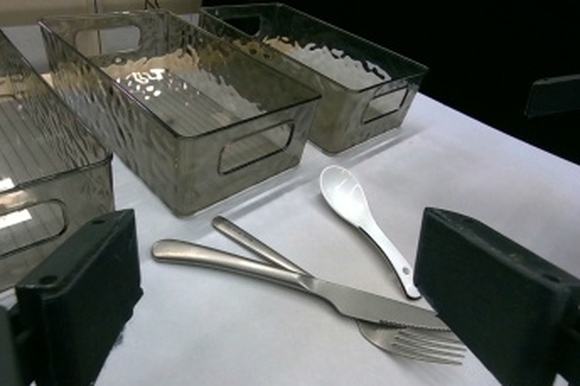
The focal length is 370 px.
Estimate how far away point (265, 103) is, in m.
0.38
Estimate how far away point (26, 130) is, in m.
0.35
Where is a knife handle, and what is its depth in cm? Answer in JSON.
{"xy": [171, 250], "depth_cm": 26.4}
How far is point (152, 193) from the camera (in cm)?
31.2
